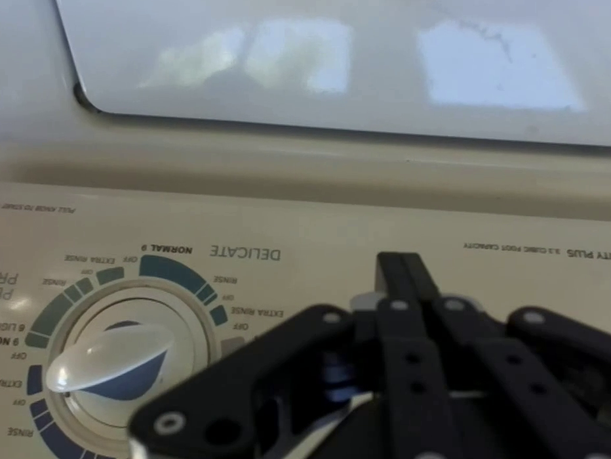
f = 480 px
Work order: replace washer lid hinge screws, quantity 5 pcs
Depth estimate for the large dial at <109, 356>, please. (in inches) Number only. 6.9
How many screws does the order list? The work order lists 5 pcs.
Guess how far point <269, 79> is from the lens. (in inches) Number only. 8.9
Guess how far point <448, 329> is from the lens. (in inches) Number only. 4.6
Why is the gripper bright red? The gripper isn't red; it is black.
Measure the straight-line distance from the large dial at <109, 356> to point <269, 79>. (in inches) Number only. 5.5
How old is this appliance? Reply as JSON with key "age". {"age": "can't tell from the photo"}
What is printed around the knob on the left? Colored arc segments and cycle labels are printed on the panel around the knob.
